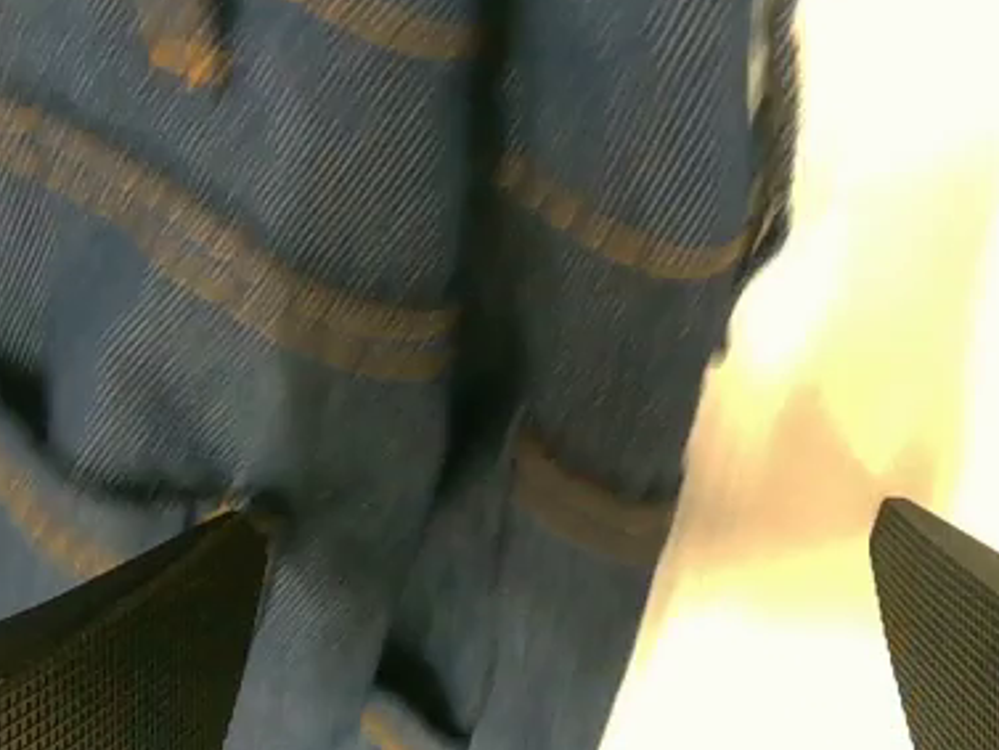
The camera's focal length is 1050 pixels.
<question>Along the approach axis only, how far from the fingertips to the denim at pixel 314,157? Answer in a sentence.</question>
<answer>Depth-wise, along the approach, the denim at pixel 314,157 lies in front of the fingers by 1.4 centimeters.</answer>
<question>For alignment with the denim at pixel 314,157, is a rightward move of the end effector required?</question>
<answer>No.</answer>
